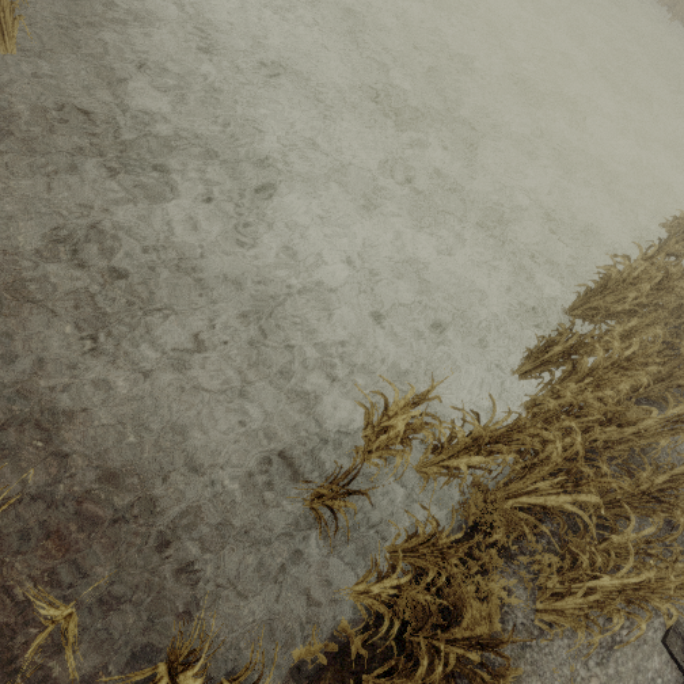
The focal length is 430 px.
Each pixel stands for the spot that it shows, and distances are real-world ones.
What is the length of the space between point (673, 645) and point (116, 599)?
5.97 meters

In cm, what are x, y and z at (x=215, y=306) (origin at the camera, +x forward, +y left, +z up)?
(531, 152, 43)

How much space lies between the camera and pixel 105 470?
417cm

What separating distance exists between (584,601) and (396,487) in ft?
7.11

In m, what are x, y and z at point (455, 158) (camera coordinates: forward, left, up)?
(8.75, -2.33, 3.75)

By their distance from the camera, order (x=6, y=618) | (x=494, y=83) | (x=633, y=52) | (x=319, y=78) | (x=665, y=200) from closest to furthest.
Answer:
(x=6, y=618)
(x=319, y=78)
(x=494, y=83)
(x=665, y=200)
(x=633, y=52)

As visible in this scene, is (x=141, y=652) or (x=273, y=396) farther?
(x=273, y=396)

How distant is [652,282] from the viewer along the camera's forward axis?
23.8 ft

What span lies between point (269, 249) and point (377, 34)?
668 centimetres

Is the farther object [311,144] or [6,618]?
[311,144]

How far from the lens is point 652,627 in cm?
488

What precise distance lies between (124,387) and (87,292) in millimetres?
1136

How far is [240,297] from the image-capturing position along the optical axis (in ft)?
18.0

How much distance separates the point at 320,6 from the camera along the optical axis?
29.2 ft

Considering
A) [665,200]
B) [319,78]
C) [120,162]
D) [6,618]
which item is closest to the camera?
[6,618]

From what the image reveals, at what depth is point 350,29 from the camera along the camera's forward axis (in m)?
9.04

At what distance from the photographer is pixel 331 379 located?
5.53 m

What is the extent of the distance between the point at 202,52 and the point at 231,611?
7717 millimetres

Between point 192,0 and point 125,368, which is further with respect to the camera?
point 192,0

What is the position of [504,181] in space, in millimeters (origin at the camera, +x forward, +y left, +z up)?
(9167, -3501, 3453)

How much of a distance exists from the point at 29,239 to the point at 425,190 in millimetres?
6024

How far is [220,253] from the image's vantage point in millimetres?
5634

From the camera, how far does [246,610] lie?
163 inches
